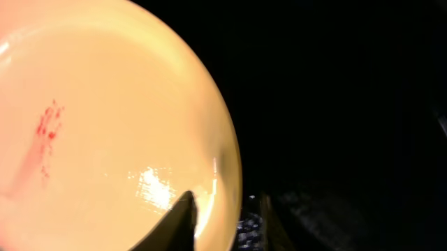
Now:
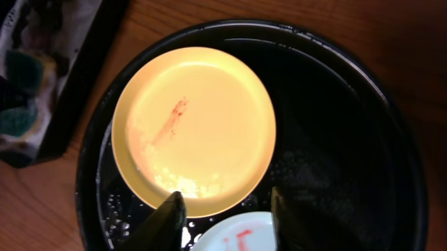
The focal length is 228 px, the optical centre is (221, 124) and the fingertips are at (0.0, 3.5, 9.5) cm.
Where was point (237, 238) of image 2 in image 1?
out of view
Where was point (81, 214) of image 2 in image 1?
out of view
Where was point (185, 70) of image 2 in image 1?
[43, 41]
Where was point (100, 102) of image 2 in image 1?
out of view
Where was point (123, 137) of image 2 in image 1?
out of view
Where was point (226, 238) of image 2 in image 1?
out of view
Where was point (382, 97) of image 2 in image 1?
out of view
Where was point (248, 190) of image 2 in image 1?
out of view
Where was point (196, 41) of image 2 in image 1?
out of view
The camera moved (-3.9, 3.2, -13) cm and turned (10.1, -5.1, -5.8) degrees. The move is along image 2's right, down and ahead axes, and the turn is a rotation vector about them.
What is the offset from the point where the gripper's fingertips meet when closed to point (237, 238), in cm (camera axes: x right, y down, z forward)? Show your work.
Same point in image 1: out of view, so can't triangulate
Estimated depth ~ 23.0 cm
Right of the camera ~ 1.6 cm
Down from the camera ~ 11.7 cm
From the fingertips = (right, down, depth) - fingertips = (1.6, 11.7, 23.0) - (0.0, 3.5, 9.5) = (1.6, 8.2, 13.5) cm
Between the fingers? no
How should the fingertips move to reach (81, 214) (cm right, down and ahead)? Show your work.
Same point in image 1: out of view, so can't triangulate
Estimated depth ~ 26.3 cm
Right of the camera ~ -16.4 cm
Down from the camera ~ 10.5 cm
From the fingertips = (right, down, depth) - fingertips = (-16.4, 10.5, 26.3) - (0.0, 3.5, 9.5) = (-16.4, 7.0, 16.8) cm
Between the fingers? no
